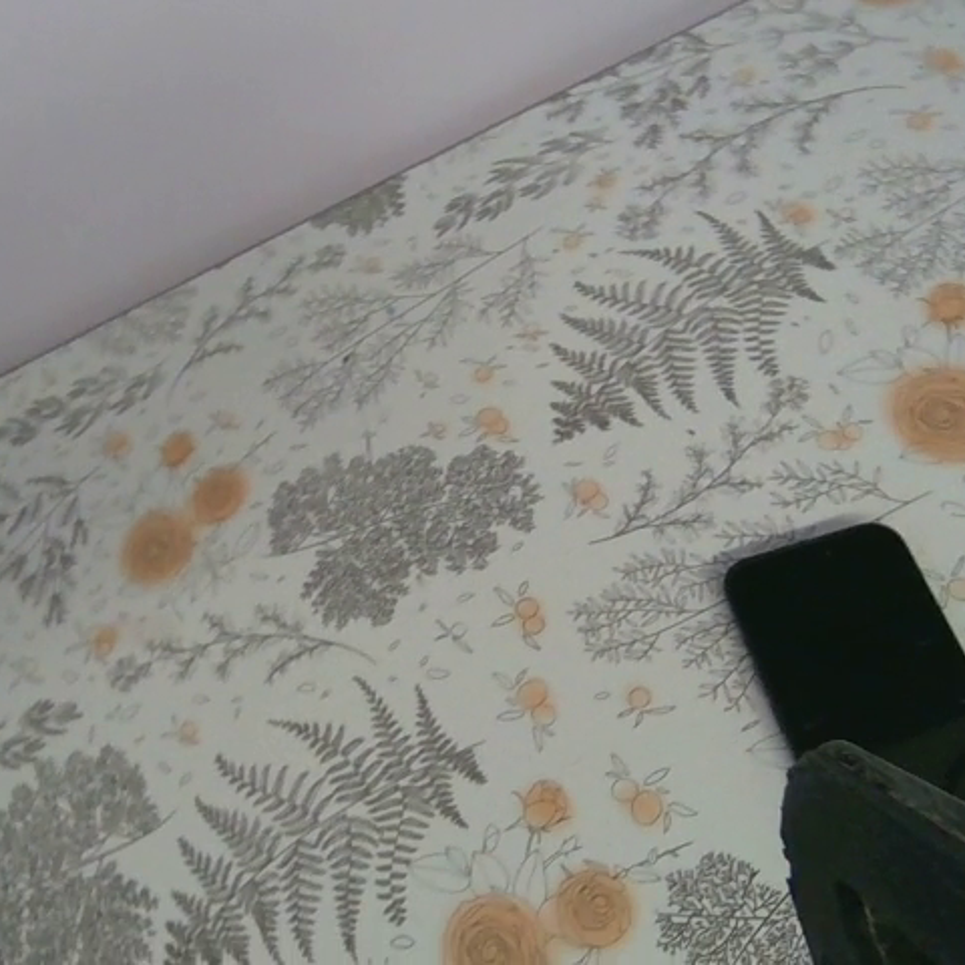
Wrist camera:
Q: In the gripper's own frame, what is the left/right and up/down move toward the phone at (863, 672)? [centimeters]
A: right: 18.9, down: 13.4
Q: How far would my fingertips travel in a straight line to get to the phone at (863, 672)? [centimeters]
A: 30.6
